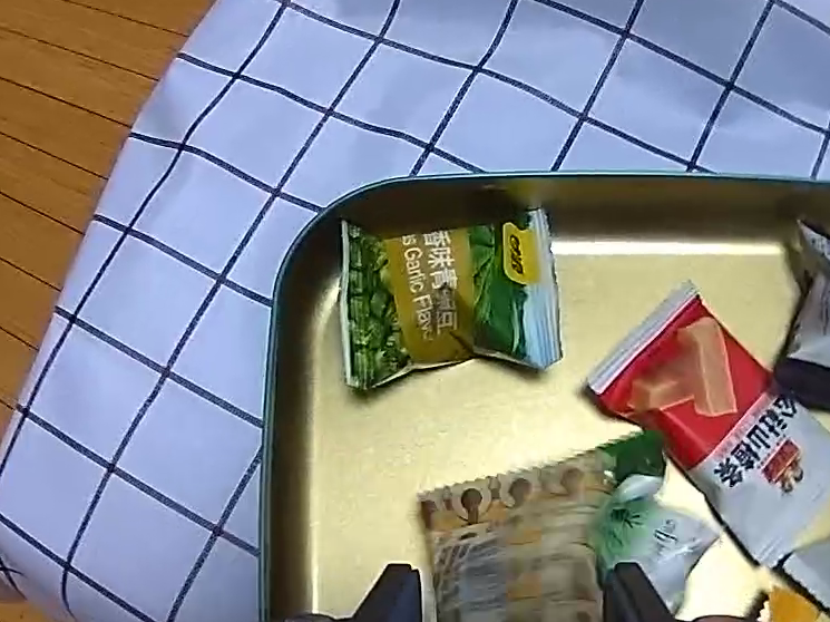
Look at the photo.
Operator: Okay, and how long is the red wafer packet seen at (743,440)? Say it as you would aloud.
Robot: eight centimetres
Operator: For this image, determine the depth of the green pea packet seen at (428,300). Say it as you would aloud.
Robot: twenty-three centimetres
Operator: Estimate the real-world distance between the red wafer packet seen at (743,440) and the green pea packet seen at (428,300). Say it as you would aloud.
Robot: ten centimetres
